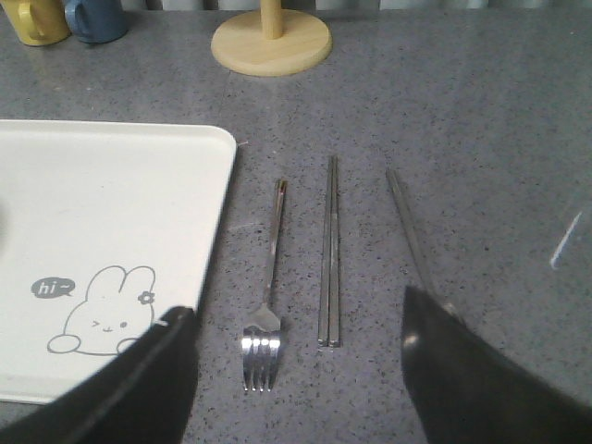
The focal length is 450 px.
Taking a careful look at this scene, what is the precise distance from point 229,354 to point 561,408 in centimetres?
25.3

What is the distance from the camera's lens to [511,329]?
0.998 feet

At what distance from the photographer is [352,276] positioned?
0.336 metres

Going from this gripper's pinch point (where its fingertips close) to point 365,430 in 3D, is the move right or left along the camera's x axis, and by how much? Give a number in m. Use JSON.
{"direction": "right", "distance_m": 0.039}

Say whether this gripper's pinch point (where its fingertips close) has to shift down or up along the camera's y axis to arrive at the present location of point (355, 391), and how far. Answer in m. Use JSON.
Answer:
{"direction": "down", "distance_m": 0.079}

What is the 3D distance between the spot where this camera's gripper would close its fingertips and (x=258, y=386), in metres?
0.187

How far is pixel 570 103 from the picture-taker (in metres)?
0.468

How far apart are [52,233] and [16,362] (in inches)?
4.24

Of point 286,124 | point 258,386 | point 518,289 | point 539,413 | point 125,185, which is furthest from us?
point 286,124

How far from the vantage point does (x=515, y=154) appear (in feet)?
1.374

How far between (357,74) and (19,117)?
1.189ft

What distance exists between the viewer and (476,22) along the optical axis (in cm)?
58.6

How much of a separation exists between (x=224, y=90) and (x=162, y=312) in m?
0.276

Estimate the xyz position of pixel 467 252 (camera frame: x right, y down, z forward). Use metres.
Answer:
(0.132, 0.031, 0.347)

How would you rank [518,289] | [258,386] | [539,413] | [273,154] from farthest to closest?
[273,154] > [518,289] > [258,386] > [539,413]

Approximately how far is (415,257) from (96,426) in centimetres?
30.0

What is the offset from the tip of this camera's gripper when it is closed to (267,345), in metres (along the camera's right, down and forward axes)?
(-0.020, 0.057, 0.185)

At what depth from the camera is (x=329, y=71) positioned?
1.713 ft

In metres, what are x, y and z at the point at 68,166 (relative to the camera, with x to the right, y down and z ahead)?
(-0.206, -0.041, 0.421)

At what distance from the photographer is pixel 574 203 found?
14.80 inches

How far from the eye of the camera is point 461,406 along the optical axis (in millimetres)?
83

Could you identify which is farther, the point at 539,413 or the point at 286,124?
the point at 286,124

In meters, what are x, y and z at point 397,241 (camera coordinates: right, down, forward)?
(0.081, 0.024, 0.355)

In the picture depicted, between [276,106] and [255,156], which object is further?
[276,106]

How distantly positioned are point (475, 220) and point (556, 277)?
0.227ft

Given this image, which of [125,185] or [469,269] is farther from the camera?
[125,185]

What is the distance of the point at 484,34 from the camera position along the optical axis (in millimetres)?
566
